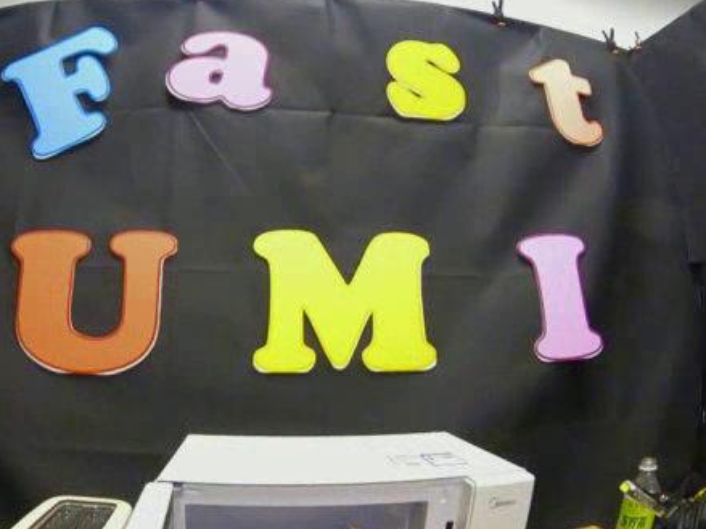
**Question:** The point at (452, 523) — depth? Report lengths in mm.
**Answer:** about 486 millimeters

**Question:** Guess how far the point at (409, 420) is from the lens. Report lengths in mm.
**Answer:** about 908 millimeters

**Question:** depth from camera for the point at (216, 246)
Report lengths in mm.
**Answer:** about 924 millimeters

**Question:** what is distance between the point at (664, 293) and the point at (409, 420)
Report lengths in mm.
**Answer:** about 737 millimeters

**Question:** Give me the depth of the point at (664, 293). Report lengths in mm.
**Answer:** about 1093 millimeters

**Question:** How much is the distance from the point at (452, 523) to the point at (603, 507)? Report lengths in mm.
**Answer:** about 715 millimeters

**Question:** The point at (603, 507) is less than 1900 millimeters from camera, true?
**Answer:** yes

